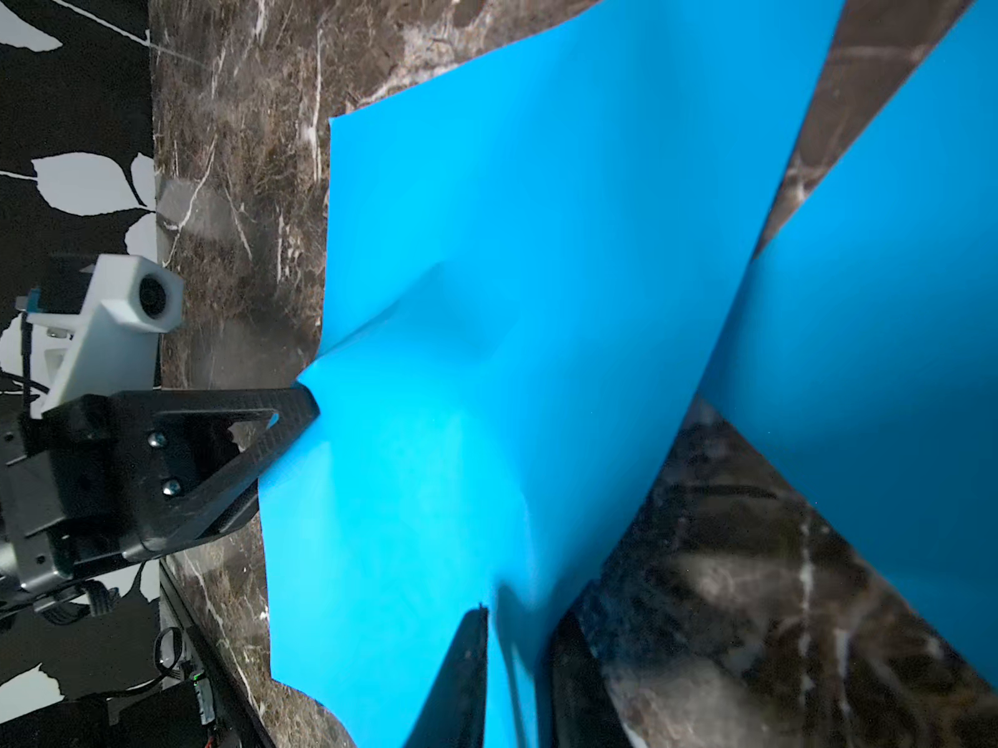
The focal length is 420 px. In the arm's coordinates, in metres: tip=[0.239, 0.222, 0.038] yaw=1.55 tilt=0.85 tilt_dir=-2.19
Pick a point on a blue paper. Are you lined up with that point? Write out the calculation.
Blue paper: pixel (912, 372)
Going straight down, the gripper lands at: (515, 622)
Gap right in the image: about 0.064 m
Gap up in the image: about 0.053 m
Image right, in the arm's axes = (cos(yaw), sin(yaw)) = (cos(1.55), sin(1.55)) = (0.021, 1.000)
Image up, in the arm's axes = (-sin(yaw), cos(yaw)) = (-1.000, 0.021)
Move = gap right * image right + gap up * image up = 0.064 * (0.021, 1.000) + 0.053 * (-1.000, 0.021) = (-0.052, 0.065) m
New position = tip + move = (0.239, 0.222) + (-0.052, 0.065) = (0.187, 0.287) m
Distance to move = sqrt((-0.052)^2 + 0.065^2) = 0.083 m
Lined up (within 0.02 m)? 0.083 >= 0.02, so no
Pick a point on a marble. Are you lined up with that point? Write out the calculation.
Marble: pixel (754, 640)
Going straight down, the gripper lands at: (515, 622)
Gap right in the image: about 0.040 m
Gap up in the image: about -0.001 m
Image right, in the arm's axes = (cos(yaw), sin(yaw)) = (cos(1.55), sin(1.55)) = (0.021, 1.000)
Image up, in the arm's axes = (-sin(yaw), cos(yaw)) = (-1.000, 0.021)
Move = gap right * image right + gap up * image up = 0.040 * (0.021, 1.000) + (-0.001) * (-1.000, 0.021) = (0.002, 0.040) m
New position = tip + move = (0.239, 0.222) + (0.002, 0.040) = (0.241, 0.262) m
Distance to move = sqrt(0.002^2 + 0.040^2) = 0.040 m
Lined up (within 0.02 m)? 0.040 >= 0.02, so no
